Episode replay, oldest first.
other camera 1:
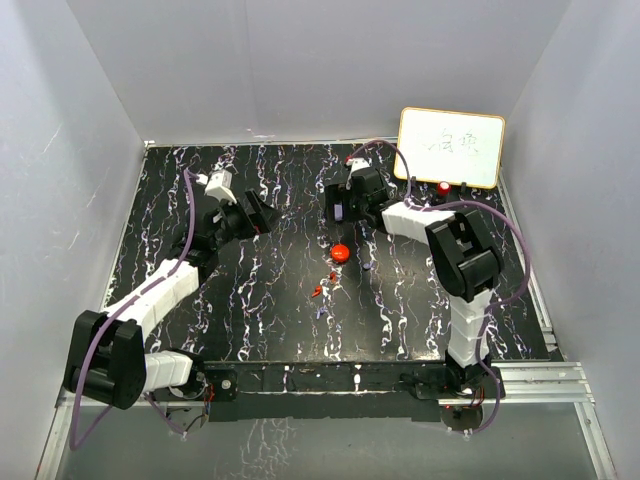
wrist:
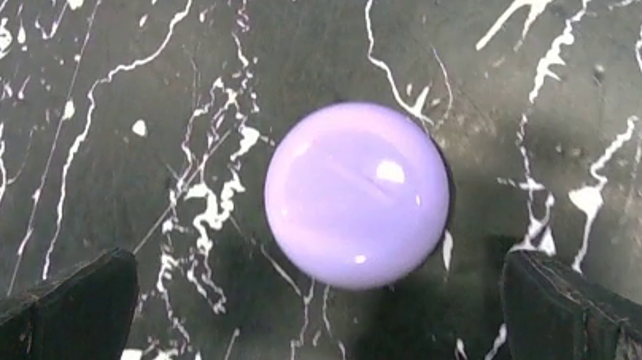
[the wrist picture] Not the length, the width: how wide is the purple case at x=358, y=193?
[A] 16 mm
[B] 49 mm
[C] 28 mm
B
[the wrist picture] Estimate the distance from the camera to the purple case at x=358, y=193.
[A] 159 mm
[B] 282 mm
A
